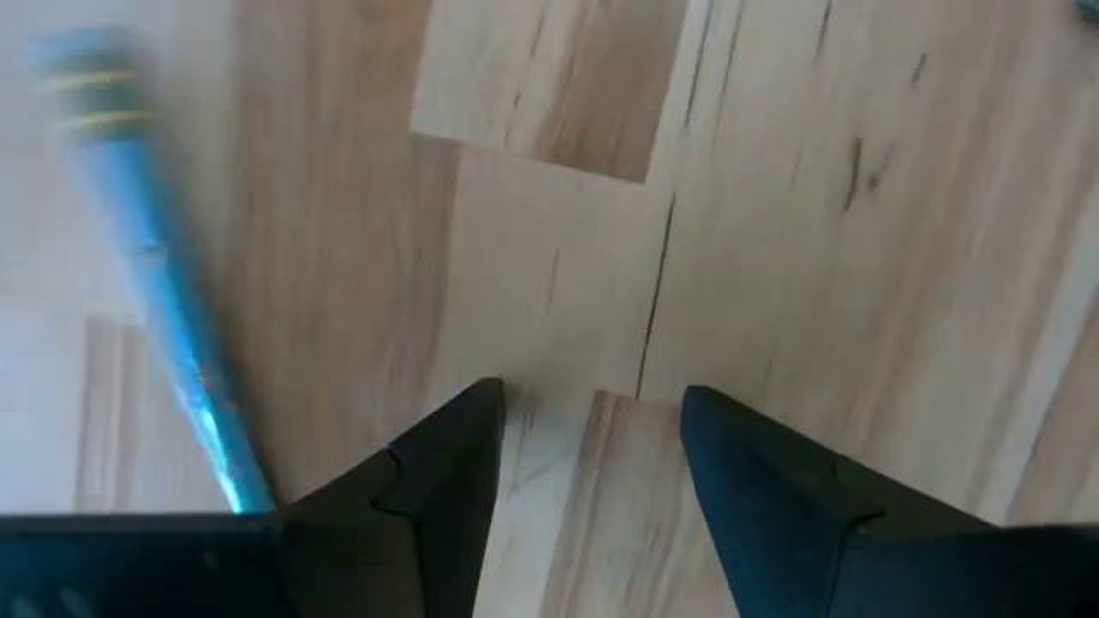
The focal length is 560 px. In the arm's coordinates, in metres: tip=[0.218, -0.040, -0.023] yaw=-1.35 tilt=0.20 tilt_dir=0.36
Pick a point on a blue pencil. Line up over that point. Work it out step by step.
Blue pencil: pixel (163, 327)
Spot straight below the gripper: (605, 411)
Offset right in the picture ≈ -0.076 m
Offset up in the picture ≈ 0.019 m
Picture right, in the arm's axes = (cos(yaw), sin(yaw)) = (cos(-1.35), sin(-1.35)) = (0.219, -0.976)
Picture up, in the arm's axes = (-sin(yaw), cos(yaw)) = (0.976, 0.219)
Move = offset right × picture right + offset up × picture up = -0.076 × (0.219, -0.976) + 0.019 × (0.976, 0.219) = (0.002, 0.078) m
Goal = tip + move = (0.218, -0.040) + (0.002, 0.078) = (0.220, 0.038) m
Length of the move = √(0.002² + 0.078²) = 0.078 m
Lined up to begin with (within 0.02 m)? 0.078 ≥ 0.02, so no
